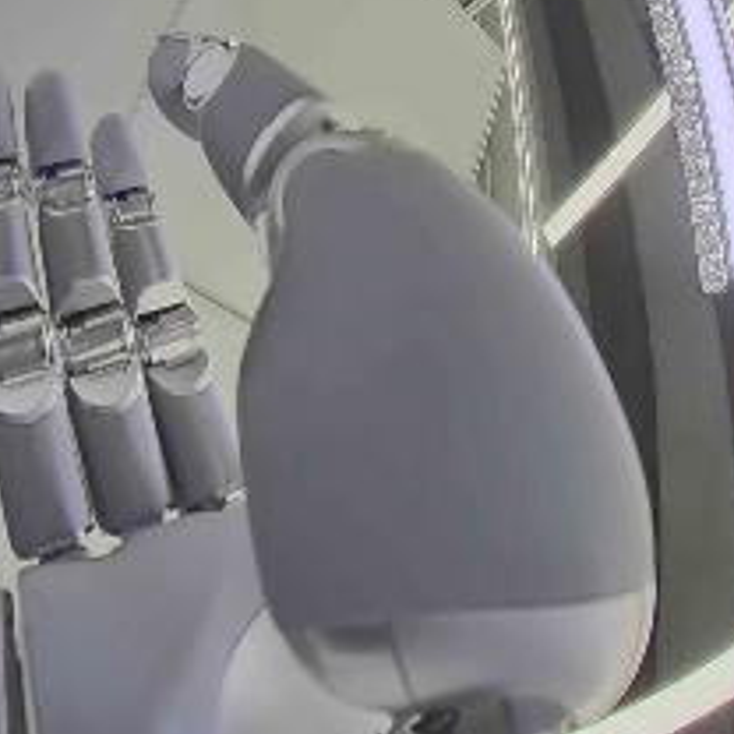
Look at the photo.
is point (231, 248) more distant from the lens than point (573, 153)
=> no
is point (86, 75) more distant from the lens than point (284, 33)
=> no
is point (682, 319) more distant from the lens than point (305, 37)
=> yes
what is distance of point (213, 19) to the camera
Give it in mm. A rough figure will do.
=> around 914 millimetres
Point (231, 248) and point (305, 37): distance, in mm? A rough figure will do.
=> around 474 millimetres
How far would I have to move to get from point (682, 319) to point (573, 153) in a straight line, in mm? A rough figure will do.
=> around 1068 millimetres
